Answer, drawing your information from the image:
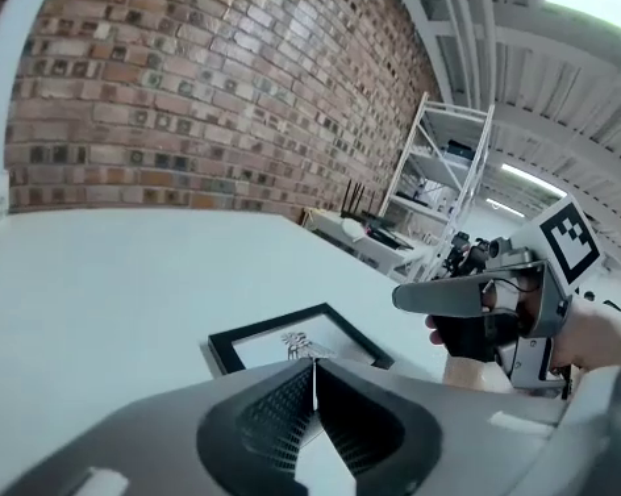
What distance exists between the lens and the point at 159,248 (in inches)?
10.74

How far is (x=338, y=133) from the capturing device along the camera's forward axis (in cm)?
104.7

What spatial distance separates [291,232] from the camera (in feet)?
1.864

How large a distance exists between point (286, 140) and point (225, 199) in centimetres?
38.1

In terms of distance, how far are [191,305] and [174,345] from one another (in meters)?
0.056

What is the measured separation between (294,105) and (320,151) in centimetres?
28.8

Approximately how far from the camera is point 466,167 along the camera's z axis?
1.279 metres

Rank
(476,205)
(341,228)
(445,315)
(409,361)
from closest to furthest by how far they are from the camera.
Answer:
(445,315)
(409,361)
(341,228)
(476,205)

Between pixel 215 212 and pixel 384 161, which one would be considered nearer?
pixel 215 212

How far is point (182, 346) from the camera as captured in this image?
0.491ft

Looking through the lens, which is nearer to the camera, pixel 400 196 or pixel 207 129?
pixel 207 129

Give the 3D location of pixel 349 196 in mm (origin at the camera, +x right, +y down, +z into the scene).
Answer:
(265, -355, 1334)

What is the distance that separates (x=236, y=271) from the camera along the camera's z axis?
0.956ft

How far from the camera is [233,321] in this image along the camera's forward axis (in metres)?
0.200

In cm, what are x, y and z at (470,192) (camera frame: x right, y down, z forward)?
(168.7, -61.5, 173.8)

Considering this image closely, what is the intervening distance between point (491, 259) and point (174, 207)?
33.65 inches

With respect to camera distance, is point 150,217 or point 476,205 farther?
point 476,205

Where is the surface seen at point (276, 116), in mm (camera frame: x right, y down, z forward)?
(-144, -562, 766)

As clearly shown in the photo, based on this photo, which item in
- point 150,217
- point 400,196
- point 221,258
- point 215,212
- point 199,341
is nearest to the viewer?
point 199,341

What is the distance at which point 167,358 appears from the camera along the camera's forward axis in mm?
134

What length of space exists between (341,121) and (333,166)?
0.260m

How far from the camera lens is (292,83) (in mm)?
731

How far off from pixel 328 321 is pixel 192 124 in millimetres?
743
